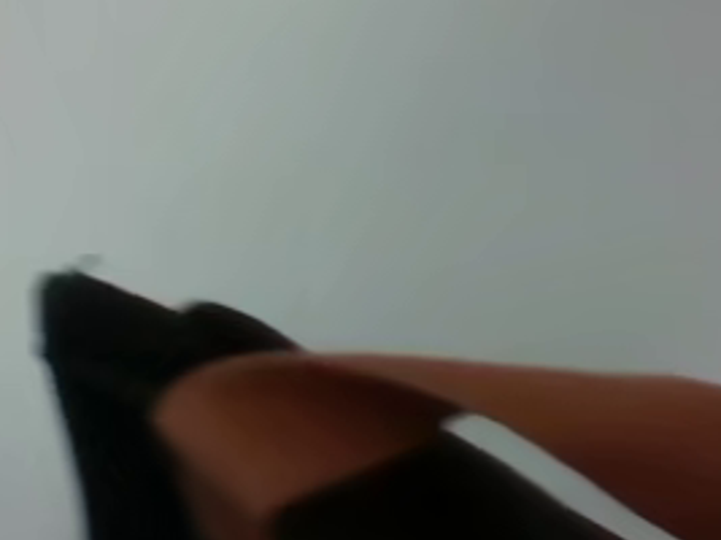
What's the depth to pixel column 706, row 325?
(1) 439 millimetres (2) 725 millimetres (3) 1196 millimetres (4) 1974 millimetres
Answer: 1
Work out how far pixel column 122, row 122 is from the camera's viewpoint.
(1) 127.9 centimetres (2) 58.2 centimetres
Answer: 2
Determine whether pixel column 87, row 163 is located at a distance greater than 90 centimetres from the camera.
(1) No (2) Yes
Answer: 1
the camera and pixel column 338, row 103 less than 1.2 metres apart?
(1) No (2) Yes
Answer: 2
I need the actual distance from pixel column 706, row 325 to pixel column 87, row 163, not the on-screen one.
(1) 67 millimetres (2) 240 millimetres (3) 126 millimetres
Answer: 2
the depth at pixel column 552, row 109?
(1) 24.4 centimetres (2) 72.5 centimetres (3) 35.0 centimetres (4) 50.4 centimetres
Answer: 4
